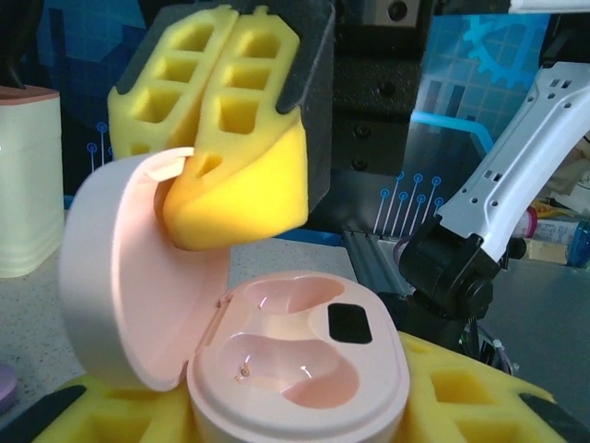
Input: How far is the spot at pixel (229, 342) from where the picture was taken? Report lengths in inches. Leave out the unit.
Output: 2.7
Input: Could you tell me how far apart the spot at pixel (581, 337) and the spot at pixel (134, 141) really are? Report lengths in inches. Leave out the unit.
Output: 24.7
Input: Which is closer to where the photo was taken from, the spot at pixel (450, 201) or the spot at pixel (134, 141)?
Output: spot at pixel (134, 141)
Input: How far off is the spot at pixel (145, 89) from whoever took this picture? Report lengths in inches. Leave out the unit.
Output: 3.5
Input: How far does the camera sit from the spot at pixel (436, 263)? Report lengths in inches. Leave out the unit.
Output: 13.8
Input: Of the spot at pixel (581, 337) and the spot at pixel (183, 46), which is a longer way from the camera?
Output: spot at pixel (581, 337)
